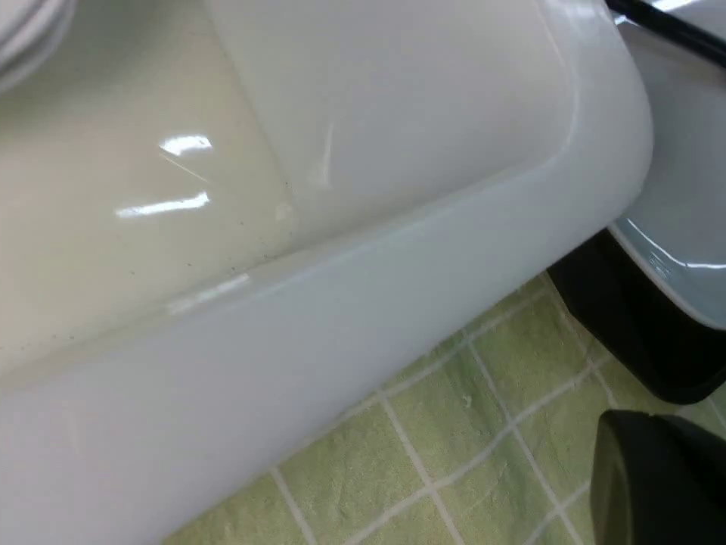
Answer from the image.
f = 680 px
Relative to the camera, point (356,447) sits at a depth of 25.0 cm.
Point (81,306) and point (241,275) sit about 5.3 cm from each other.
Point (81,306) sits 23.1 cm from the camera.
Subtracting the depth of point (241,275) from that of point (700,326) gives 4.5 cm.
